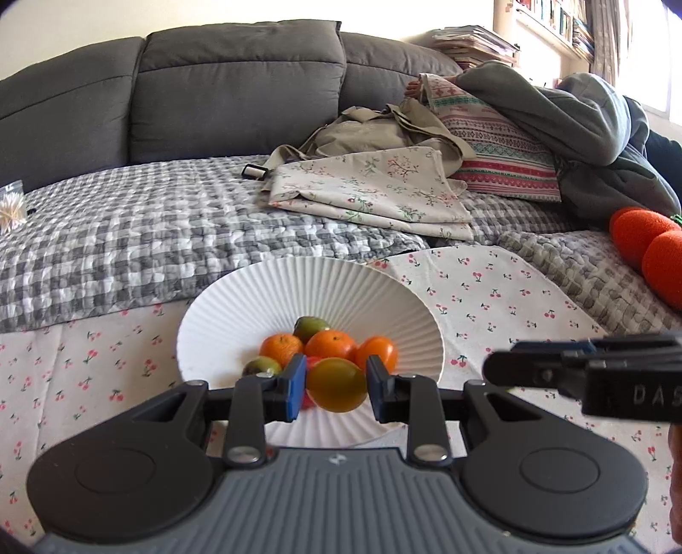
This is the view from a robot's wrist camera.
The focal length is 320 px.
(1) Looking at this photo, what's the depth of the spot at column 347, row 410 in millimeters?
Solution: 141
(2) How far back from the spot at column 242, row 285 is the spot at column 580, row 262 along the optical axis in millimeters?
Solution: 62
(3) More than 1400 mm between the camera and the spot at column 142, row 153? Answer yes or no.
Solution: no
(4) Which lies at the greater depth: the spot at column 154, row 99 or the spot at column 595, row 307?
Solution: spot at column 154, row 99
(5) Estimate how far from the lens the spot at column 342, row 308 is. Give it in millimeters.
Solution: 307
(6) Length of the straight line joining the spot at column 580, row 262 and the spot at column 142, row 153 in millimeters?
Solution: 940
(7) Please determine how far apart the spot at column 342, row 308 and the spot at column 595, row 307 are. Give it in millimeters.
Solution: 338
